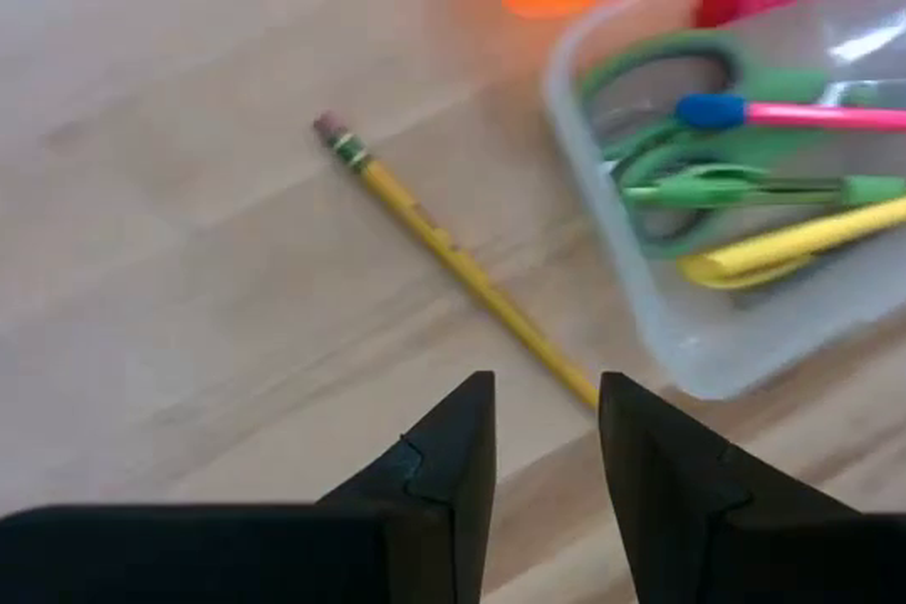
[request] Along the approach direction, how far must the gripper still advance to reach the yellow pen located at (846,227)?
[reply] about 110 mm
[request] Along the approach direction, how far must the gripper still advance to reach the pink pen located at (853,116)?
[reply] about 112 mm
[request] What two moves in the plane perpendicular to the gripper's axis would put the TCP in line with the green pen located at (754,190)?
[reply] 80 mm to the right, 28 mm up
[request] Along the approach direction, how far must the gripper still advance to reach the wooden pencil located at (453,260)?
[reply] about 88 mm
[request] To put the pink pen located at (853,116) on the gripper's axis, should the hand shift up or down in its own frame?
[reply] up
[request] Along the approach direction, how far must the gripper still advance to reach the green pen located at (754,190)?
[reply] about 103 mm
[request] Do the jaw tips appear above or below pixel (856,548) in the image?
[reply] above
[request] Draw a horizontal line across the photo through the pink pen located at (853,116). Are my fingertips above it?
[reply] no
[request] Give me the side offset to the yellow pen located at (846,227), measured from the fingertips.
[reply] 121 mm to the right
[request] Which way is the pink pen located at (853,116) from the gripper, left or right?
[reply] right
